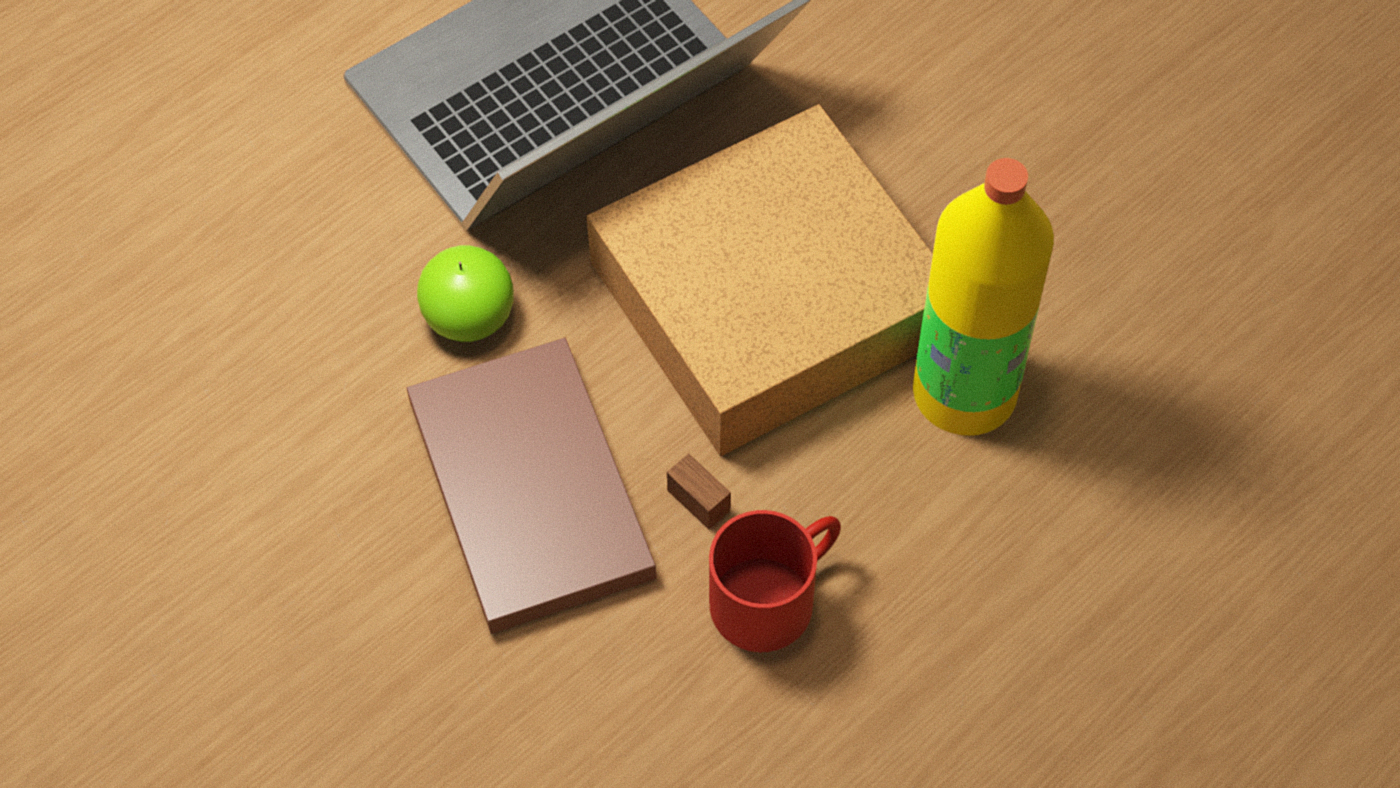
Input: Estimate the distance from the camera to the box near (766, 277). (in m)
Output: 1.86 m
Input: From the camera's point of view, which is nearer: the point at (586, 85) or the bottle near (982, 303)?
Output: The bottle near (982, 303)
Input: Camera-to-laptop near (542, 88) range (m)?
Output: 2.03 m
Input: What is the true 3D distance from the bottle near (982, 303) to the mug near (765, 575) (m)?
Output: 0.29 m
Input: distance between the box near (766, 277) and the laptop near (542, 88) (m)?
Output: 0.32 m
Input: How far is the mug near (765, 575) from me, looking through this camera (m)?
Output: 1.80 m
